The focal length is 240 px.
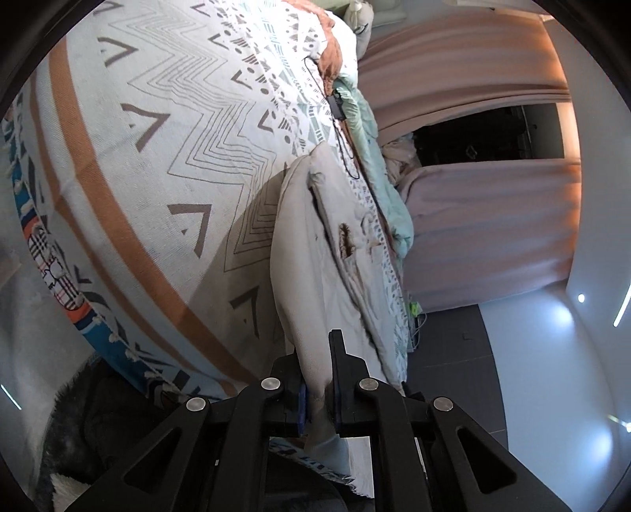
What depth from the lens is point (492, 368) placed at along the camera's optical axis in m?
1.556

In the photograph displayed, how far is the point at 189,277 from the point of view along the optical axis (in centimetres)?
14.5

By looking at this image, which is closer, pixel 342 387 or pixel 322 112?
pixel 342 387

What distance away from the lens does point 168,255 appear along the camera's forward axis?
131mm

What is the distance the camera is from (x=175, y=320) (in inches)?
5.45

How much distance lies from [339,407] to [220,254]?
0.468 ft

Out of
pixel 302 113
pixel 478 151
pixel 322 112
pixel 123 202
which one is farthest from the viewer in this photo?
pixel 478 151

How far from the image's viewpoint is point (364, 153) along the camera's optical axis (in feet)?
3.491

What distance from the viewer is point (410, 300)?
83.54 inches

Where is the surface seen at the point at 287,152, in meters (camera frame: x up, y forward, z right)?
(0.174, 0.316, -0.042)

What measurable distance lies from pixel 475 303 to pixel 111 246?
2.671m

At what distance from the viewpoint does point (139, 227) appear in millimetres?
113

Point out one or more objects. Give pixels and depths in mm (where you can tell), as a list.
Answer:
- beige garment [311,252]
- patterned bed cover [157,130]: 118 mm

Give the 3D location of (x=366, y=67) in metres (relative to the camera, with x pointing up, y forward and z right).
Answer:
(1.413, 1.189, 0.343)

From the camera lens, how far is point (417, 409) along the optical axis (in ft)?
0.209

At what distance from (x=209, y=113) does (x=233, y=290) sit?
16.8cm

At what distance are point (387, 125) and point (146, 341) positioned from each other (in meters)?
1.789

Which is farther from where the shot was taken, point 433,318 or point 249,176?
point 433,318
